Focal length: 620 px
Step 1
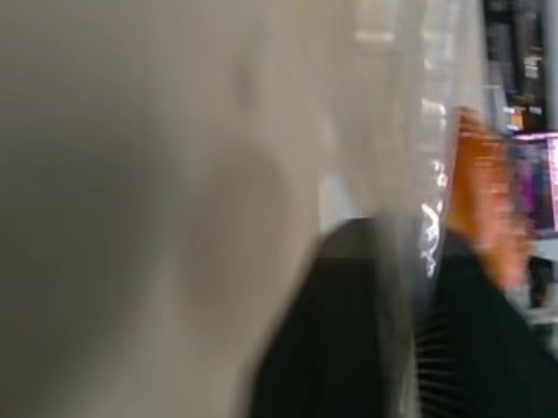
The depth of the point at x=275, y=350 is 0.070 meters.
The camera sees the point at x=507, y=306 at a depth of 0.070 meters.
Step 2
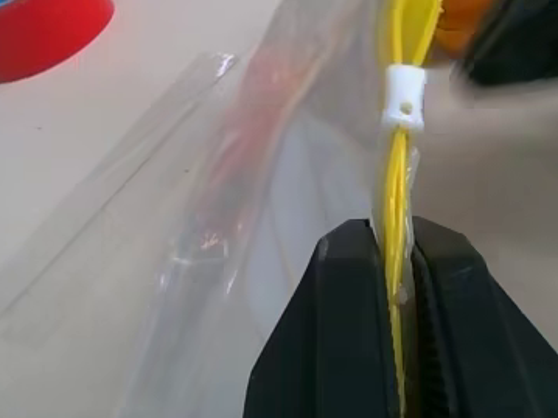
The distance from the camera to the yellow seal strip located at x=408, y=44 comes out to 0.101 meters.
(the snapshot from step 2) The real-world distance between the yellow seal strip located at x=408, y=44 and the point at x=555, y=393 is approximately 0.062 meters.
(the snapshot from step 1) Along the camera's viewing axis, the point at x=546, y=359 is 0.066 meters out.
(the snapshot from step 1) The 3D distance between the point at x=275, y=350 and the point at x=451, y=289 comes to 0.022 meters.
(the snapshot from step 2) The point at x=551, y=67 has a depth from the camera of 0.121 meters.
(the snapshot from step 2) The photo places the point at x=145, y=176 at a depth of 0.278 meters.
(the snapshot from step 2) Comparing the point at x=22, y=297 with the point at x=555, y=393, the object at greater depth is the point at x=22, y=297.
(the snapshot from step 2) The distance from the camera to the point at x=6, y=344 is 0.233 meters.
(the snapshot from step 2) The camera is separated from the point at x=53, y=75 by 0.386 meters.
